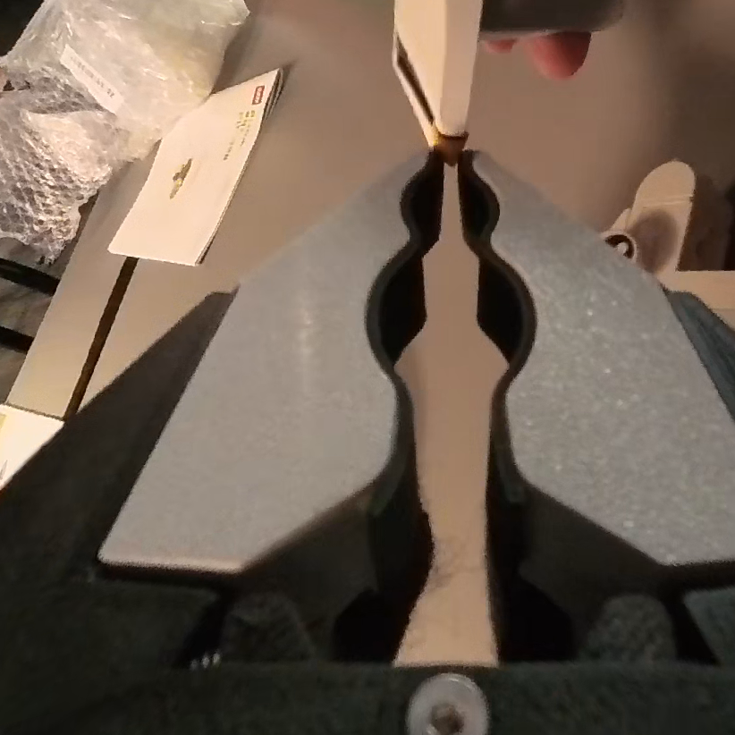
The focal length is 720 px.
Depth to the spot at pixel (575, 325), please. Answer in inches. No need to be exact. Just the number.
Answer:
4
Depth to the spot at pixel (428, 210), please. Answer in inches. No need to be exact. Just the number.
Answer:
5
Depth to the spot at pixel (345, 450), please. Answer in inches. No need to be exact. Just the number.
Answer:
3
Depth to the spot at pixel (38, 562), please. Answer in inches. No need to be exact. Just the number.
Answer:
3
